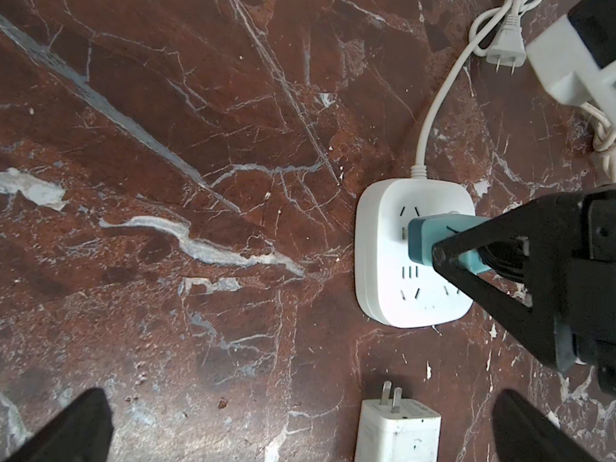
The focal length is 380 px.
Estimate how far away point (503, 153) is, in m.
0.365
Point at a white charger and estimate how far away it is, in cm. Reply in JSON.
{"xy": [397, 452], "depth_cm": 25.2}
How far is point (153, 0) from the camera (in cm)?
22.1
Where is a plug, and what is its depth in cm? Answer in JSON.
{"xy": [437, 241], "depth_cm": 22.8}
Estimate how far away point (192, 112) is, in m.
0.229
